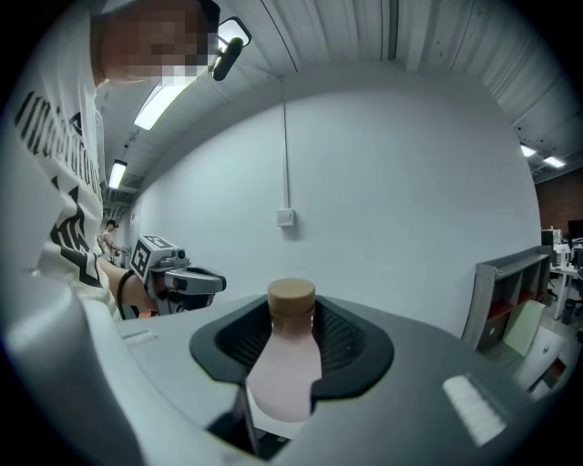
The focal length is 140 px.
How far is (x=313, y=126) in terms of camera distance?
0.74m

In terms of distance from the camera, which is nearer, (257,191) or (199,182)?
(257,191)

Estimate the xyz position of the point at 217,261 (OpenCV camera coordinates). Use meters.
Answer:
(-0.565, 0.235, 0.946)

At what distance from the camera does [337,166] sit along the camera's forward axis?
2.247ft

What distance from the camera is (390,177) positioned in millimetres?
590

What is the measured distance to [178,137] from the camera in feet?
4.60

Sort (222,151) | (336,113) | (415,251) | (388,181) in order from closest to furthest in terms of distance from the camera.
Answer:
1. (415,251)
2. (388,181)
3. (336,113)
4. (222,151)

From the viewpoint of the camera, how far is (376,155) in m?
0.61

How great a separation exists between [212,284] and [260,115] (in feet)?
4.04

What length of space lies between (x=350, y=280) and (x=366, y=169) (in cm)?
57.5

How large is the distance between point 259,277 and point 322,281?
0.38 m

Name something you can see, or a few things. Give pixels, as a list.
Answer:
- small bottle [284, 364]

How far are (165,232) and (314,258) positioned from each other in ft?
5.80

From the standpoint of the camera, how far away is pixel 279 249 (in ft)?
2.54

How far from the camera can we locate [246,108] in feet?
3.16

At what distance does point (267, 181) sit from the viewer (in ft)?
2.70

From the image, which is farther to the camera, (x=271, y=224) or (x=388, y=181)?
(x=271, y=224)

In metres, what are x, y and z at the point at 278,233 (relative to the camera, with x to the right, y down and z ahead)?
(-0.082, 0.017, 0.780)
